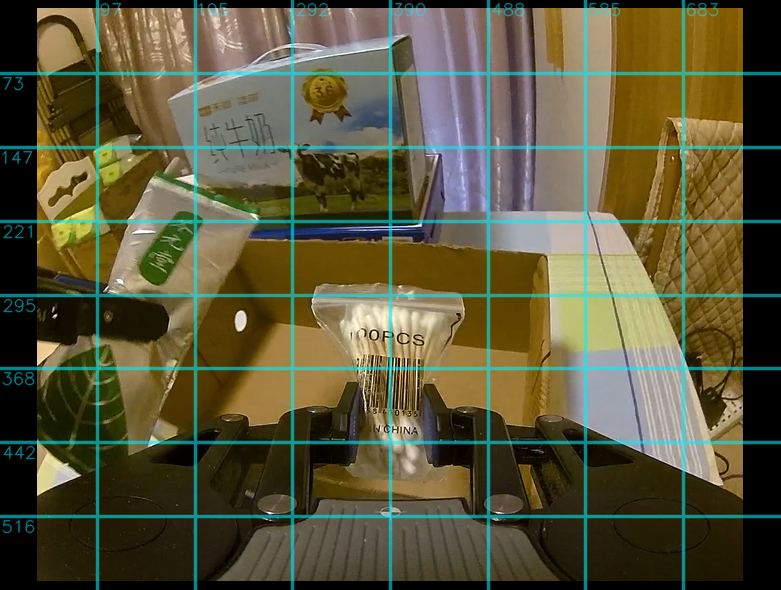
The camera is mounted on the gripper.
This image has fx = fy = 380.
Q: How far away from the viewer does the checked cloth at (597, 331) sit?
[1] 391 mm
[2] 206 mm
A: [1] 391 mm
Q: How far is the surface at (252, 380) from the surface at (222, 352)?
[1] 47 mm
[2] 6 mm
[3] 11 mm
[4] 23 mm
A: [1] 47 mm
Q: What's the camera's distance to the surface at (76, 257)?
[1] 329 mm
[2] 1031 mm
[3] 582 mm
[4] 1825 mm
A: [2] 1031 mm
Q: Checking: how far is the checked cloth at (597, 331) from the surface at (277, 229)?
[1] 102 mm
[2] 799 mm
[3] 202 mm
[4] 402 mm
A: [4] 402 mm
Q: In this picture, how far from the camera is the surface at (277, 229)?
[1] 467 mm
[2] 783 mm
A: [1] 467 mm
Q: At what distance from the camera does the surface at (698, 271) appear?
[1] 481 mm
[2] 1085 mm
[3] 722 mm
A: [1] 481 mm
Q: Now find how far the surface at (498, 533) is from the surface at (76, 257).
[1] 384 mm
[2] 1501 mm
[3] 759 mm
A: [2] 1501 mm
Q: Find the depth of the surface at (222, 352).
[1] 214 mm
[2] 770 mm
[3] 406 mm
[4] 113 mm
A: [3] 406 mm
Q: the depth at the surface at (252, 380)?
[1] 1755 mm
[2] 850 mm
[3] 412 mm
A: [3] 412 mm
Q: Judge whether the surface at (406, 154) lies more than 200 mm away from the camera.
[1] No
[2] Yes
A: [2] Yes
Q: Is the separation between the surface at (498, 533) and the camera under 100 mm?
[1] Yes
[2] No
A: [1] Yes
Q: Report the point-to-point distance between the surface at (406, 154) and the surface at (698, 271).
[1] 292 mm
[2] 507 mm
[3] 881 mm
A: [2] 507 mm
